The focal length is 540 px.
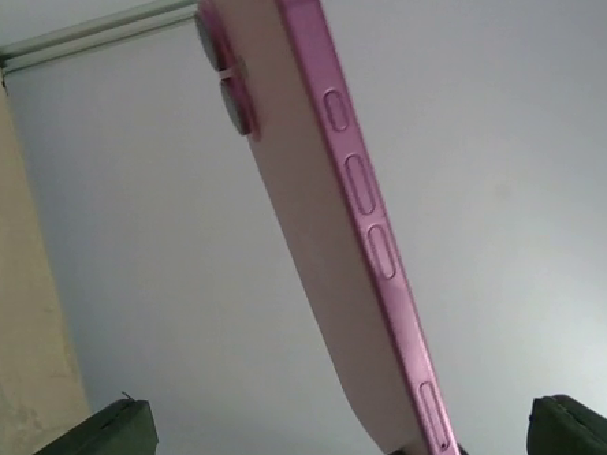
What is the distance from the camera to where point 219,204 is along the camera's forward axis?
0.76 metres

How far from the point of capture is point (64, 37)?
0.76 m

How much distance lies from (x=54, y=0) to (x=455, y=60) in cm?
53.1

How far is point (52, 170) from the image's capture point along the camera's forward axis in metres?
0.77

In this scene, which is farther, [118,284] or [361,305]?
[118,284]

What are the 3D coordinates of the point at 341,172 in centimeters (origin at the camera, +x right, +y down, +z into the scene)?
(0.7, -1.0, 9.6)

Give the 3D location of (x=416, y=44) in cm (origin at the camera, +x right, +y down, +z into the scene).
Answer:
(15.9, -25.7, 74.5)

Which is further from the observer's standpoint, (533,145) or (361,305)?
(533,145)

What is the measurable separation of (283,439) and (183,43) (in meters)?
0.57

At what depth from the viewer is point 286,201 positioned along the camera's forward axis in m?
0.14

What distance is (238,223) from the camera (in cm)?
75.2

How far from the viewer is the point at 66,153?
0.77 meters

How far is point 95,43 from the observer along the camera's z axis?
0.76 m

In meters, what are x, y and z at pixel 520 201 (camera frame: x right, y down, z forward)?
(0.302, -0.036, 0.730)

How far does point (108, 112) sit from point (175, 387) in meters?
0.40

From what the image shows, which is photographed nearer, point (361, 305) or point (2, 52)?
point (361, 305)

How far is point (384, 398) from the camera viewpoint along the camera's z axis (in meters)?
0.14

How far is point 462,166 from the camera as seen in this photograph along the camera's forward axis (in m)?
0.74

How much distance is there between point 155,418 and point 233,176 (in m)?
0.35

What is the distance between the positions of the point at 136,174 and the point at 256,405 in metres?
0.36

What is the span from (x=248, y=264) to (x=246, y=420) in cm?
21.6
